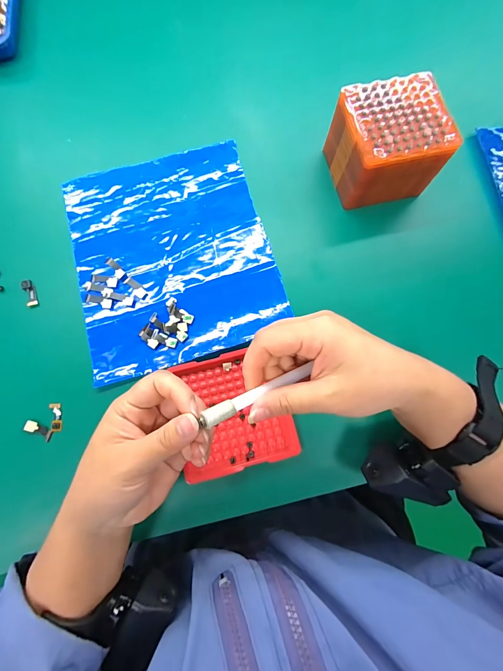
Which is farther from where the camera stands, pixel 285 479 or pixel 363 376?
pixel 285 479

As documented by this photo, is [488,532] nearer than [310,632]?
No

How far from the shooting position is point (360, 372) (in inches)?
7.08

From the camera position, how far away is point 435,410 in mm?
197

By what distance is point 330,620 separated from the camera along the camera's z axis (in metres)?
0.188

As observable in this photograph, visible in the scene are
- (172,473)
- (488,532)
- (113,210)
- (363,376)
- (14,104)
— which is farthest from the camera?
(14,104)

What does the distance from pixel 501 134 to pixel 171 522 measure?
531 mm

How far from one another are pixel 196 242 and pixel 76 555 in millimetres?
271

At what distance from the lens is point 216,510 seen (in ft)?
0.875

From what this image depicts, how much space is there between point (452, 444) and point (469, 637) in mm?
102

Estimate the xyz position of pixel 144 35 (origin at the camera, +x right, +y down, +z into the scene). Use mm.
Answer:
(-146, -411, 421)

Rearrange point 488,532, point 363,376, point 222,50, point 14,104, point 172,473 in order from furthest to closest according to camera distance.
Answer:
1. point 222,50
2. point 14,104
3. point 488,532
4. point 172,473
5. point 363,376

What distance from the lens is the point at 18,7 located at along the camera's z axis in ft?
1.241

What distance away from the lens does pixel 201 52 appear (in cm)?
44.1

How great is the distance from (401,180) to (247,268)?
0.557ft

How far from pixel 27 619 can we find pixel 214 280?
28.0 centimetres

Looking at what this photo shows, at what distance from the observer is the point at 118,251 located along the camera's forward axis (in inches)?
12.45

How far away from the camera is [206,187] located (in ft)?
1.092

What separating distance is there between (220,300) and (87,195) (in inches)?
7.44

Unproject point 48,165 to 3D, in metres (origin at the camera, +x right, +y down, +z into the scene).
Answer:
(-0.247, -0.208, 0.376)

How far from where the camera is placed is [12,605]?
0.636ft

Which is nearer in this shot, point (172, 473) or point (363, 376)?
point (363, 376)

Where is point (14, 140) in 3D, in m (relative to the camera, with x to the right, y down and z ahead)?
(-0.283, -0.233, 0.368)
